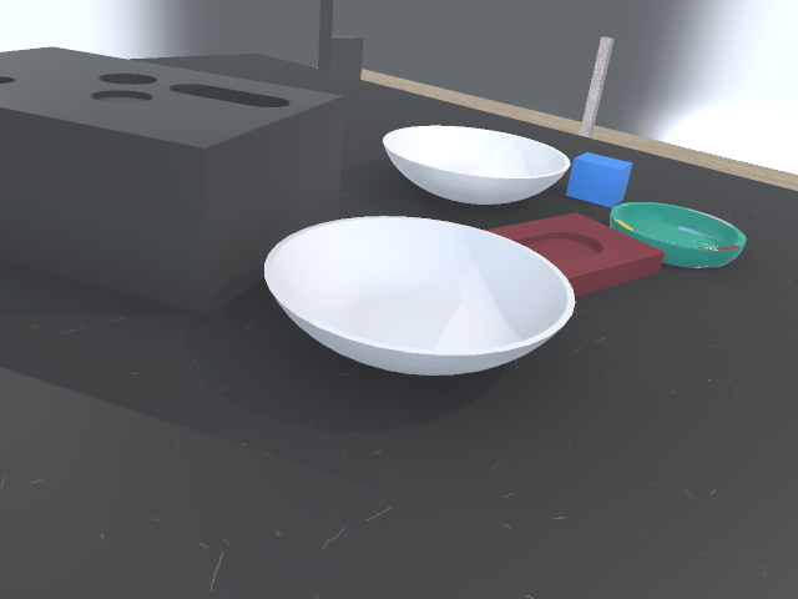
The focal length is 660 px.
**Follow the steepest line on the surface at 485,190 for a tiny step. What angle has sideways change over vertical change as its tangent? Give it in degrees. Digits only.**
39

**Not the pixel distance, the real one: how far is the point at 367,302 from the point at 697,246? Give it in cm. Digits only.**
23

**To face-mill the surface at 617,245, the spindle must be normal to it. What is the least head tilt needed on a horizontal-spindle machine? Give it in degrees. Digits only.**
90

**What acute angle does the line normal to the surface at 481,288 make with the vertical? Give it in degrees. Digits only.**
35

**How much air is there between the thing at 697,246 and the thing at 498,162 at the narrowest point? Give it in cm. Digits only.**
4

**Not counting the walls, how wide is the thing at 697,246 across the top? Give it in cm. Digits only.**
7

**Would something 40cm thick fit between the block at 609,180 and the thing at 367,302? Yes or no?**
no

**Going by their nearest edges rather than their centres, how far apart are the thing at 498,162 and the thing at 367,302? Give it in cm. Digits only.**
8

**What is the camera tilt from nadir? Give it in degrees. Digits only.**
63

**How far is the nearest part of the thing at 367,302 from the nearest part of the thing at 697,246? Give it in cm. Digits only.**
11

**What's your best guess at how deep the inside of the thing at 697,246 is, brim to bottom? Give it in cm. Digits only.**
1

